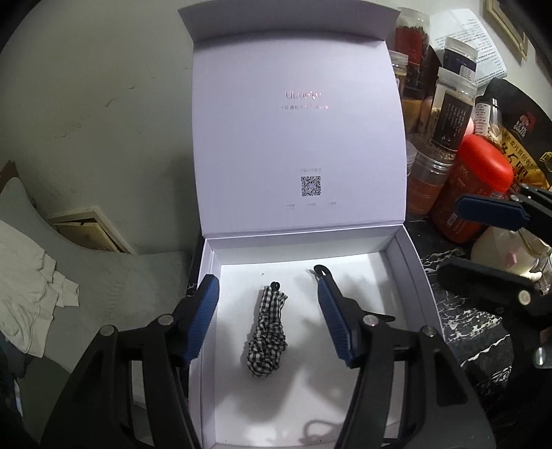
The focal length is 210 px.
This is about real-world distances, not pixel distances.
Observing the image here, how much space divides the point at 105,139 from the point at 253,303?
0.464 meters

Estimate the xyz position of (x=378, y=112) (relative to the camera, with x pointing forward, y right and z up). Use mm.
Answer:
(178, 113, 113)

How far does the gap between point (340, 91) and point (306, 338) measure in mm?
252

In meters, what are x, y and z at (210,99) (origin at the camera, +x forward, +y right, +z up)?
(0.179, -0.059, 0.121)

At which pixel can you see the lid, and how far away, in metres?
(299, 137), 0.187 metres

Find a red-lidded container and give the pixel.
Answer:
[483, 166]

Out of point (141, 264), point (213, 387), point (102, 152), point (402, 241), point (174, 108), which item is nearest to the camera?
point (213, 387)

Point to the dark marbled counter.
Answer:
[472,331]

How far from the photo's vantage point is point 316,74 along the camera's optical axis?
171mm

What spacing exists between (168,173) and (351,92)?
0.403m

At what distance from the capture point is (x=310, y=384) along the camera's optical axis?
0.522 ft

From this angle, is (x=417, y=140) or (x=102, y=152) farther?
(x=102, y=152)

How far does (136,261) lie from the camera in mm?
590

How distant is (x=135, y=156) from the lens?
0.389m

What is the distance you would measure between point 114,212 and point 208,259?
1.695ft

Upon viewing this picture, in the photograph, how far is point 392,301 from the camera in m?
0.204

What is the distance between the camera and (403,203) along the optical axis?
0.663ft

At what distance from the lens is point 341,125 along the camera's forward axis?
0.183 meters

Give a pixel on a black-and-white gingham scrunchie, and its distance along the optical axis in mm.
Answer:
(267,337), 175 mm

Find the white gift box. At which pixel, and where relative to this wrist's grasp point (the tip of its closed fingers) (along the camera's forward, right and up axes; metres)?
(411, 273), offset (0.058, 0.155, -0.021)

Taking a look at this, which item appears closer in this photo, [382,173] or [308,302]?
[382,173]

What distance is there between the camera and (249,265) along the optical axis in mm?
250
